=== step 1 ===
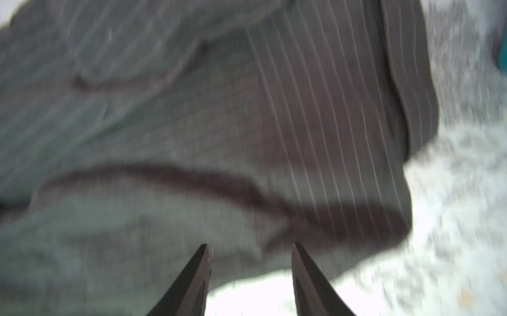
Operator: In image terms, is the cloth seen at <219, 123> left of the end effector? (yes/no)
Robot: Yes
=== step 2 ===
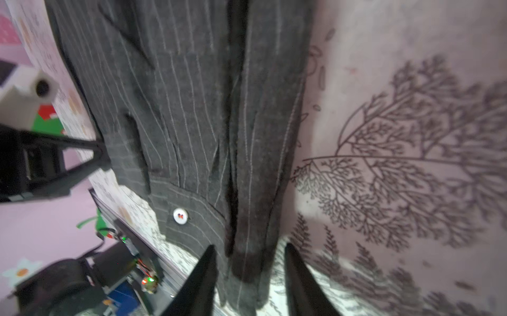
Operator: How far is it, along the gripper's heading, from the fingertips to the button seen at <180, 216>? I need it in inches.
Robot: About 1.9 in, forward only.
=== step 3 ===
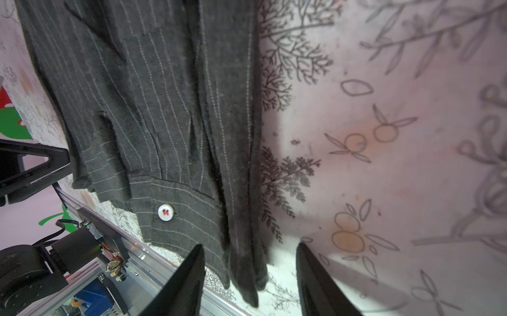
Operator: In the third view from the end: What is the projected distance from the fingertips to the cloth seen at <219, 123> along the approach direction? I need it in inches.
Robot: Something like 4.0 in.
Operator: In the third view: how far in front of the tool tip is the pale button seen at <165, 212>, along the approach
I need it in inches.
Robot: I'd say 1.6 in.
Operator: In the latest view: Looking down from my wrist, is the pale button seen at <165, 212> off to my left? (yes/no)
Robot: Yes
